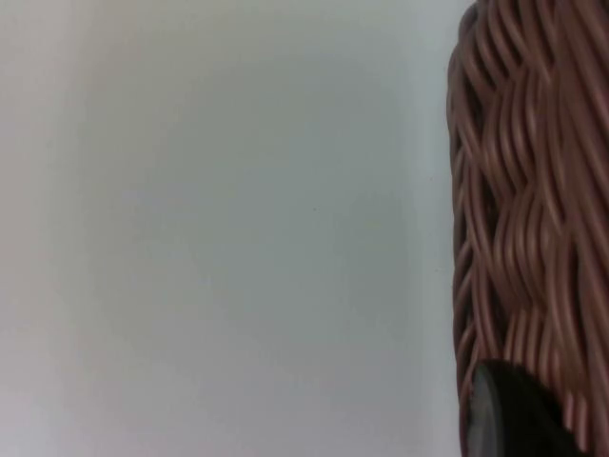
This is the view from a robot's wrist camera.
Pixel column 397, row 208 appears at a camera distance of forty-two centimetres.
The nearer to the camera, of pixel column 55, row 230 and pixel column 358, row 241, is pixel column 55, row 230.
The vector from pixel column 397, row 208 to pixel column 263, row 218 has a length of ten centimetres.
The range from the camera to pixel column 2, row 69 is thirty-seven centimetres.
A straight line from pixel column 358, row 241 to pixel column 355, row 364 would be eight centimetres long.
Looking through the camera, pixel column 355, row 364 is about thirty-eight centimetres away.
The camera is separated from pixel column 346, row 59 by forty-four centimetres.
